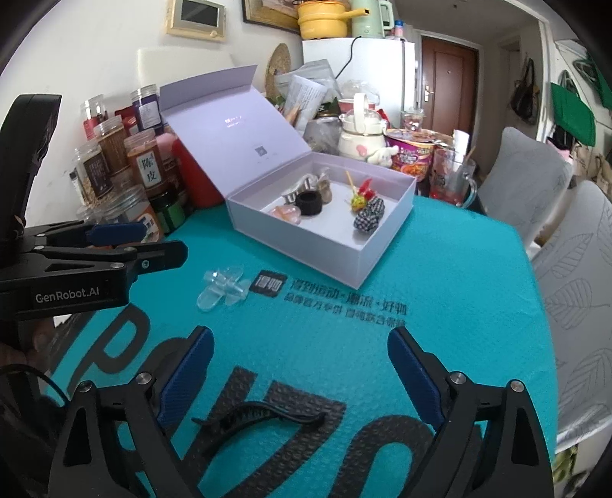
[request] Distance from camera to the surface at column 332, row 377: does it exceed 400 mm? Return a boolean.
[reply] false
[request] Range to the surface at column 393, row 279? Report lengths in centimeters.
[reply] Maybe 27.3 cm.
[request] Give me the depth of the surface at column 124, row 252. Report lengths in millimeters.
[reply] 101 mm from the camera.
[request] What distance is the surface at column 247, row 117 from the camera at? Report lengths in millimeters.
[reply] I'd estimate 386 mm.
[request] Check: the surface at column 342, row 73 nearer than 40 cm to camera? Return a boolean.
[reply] false
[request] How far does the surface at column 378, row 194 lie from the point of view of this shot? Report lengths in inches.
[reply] Maybe 16.1 in.
